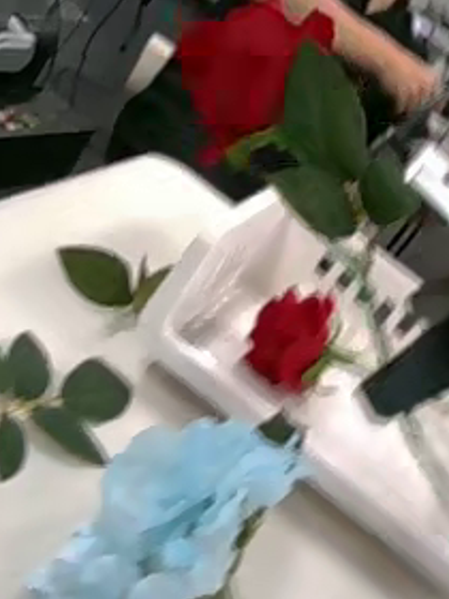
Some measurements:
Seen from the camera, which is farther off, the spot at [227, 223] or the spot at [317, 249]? the spot at [317, 249]
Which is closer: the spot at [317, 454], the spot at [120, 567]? the spot at [120, 567]
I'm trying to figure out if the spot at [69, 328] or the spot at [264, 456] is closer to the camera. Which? the spot at [264, 456]
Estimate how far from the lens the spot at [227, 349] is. 0.73 m
